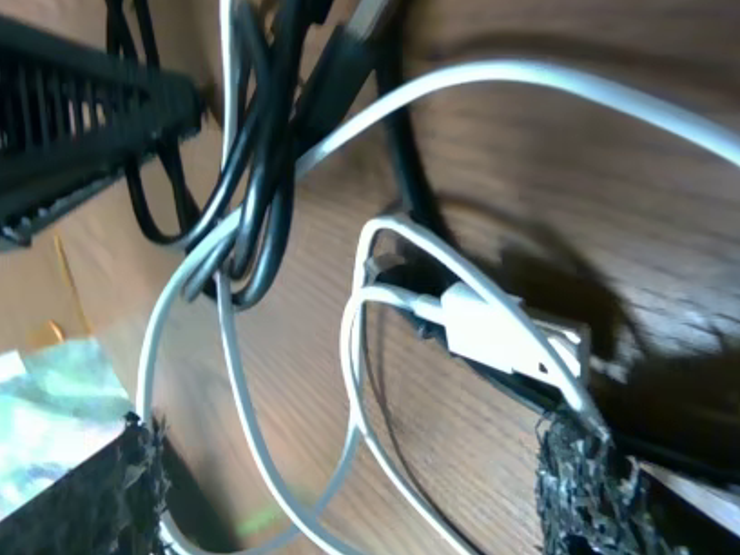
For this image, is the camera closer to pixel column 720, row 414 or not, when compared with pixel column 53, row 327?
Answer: yes
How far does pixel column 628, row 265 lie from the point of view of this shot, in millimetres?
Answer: 91 millimeters
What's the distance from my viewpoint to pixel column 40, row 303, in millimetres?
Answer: 861 millimeters
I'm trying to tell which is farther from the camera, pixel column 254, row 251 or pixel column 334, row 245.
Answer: pixel column 334, row 245
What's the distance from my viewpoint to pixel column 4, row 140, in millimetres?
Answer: 170 millimeters
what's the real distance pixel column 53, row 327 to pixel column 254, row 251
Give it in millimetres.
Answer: 889 millimeters
